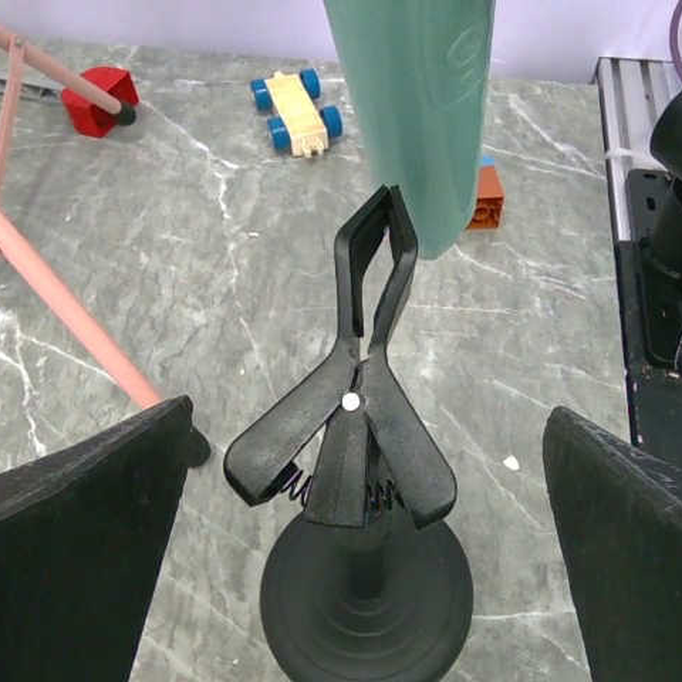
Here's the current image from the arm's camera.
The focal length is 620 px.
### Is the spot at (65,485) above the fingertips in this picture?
No.

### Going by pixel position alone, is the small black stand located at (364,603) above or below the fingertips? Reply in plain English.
In the picture, the small black stand located at (364,603) is below the fingertips.

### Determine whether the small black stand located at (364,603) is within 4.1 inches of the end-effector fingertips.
no

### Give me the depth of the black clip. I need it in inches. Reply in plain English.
It's 5.3 inches away.

